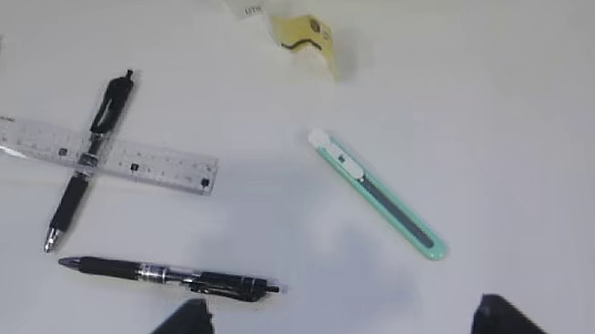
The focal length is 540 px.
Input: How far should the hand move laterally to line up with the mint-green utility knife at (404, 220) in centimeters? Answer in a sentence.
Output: It comes to 4.9 centimeters right.
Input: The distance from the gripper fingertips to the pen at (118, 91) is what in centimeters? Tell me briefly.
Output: 34.6 centimeters, roughly.
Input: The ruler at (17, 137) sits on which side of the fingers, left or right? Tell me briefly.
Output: Left, no doubt.
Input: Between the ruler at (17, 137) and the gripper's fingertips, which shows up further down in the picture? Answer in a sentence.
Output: In the picture, the gripper's fingertips appear further down.
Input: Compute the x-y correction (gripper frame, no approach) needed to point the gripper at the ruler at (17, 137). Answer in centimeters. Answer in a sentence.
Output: You'd move 22.8 centimeters left and 5.1 centimeters down.
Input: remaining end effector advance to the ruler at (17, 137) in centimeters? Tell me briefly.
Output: Around 28.9 centimeters to go.
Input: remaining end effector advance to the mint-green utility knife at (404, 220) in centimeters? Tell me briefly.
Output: 23.1 centimeters from the fingertips.
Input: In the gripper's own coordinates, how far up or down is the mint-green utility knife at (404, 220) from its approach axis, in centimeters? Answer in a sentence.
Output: Move the gripper 9.4 centimeters down.
